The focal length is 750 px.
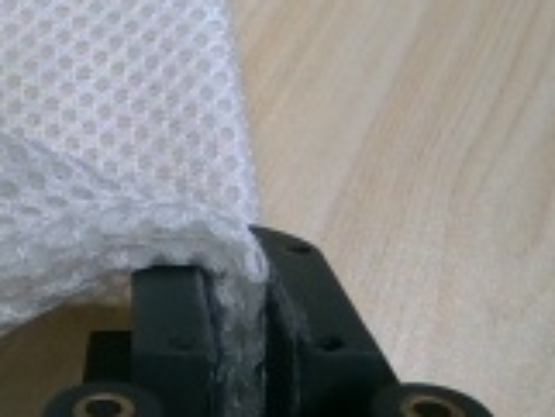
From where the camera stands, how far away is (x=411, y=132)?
0.159 meters

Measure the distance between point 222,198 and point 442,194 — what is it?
2.08 inches

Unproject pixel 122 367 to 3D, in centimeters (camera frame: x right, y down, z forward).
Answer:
(-1.8, 1.8, 8.2)

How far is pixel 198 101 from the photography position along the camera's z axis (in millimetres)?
132

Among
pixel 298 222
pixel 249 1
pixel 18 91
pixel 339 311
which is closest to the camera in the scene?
pixel 339 311

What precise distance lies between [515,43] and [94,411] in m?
0.143

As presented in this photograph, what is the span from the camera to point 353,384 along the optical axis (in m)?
0.076

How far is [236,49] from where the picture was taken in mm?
146

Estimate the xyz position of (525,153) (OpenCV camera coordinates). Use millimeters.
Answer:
(51, -11, 167)

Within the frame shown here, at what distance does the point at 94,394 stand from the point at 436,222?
96mm

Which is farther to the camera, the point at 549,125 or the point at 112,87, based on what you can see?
the point at 549,125

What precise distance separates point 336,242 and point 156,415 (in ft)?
0.256

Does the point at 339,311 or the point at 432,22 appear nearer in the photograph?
the point at 339,311

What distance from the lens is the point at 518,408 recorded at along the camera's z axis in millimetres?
139

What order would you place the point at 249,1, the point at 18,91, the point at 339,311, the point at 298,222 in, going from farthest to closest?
1. the point at 249,1
2. the point at 298,222
3. the point at 18,91
4. the point at 339,311

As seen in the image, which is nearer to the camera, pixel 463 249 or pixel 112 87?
pixel 112 87

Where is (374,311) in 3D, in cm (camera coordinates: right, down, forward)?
(1.7, 1.9, 13.8)

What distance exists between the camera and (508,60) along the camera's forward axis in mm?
177

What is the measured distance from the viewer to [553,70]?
18.0cm

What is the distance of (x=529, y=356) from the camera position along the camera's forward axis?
5.70 inches

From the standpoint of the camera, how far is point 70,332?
0.100 m
